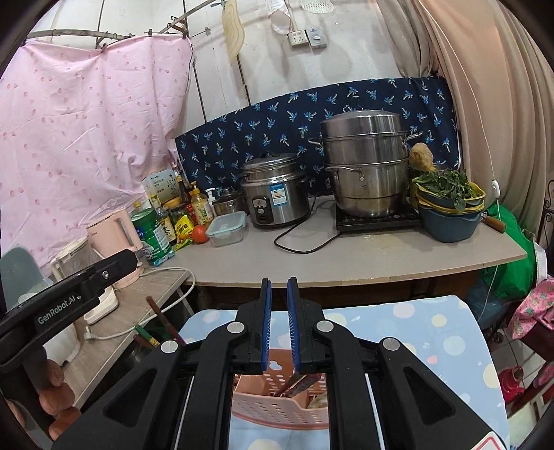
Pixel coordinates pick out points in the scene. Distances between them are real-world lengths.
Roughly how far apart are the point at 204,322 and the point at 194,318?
0.040m

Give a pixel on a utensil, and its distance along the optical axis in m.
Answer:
[299, 386], 0.140 m

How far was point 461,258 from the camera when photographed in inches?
15.89

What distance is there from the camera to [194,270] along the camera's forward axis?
668 mm

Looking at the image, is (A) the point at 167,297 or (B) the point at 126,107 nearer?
(A) the point at 167,297

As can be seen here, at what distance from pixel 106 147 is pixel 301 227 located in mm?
909

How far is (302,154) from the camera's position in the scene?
37.32 inches

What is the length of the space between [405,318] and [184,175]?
4.080 feet

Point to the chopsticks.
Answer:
[162, 318]

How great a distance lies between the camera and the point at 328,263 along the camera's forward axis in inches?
21.47

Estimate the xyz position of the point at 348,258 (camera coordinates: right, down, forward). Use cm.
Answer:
(18.6, 6.8, 55.1)

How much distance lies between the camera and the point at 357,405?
0.129ft

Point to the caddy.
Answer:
[273,405]

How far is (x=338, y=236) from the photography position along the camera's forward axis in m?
0.666

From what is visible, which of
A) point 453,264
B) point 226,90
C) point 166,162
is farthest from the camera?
point 166,162

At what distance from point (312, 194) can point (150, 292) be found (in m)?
0.837

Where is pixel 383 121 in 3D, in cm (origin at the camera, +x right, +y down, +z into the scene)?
(29.2, -30.7, 48.5)

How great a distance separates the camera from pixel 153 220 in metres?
0.714

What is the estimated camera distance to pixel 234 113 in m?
0.918

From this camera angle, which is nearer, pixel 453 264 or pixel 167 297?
pixel 453 264
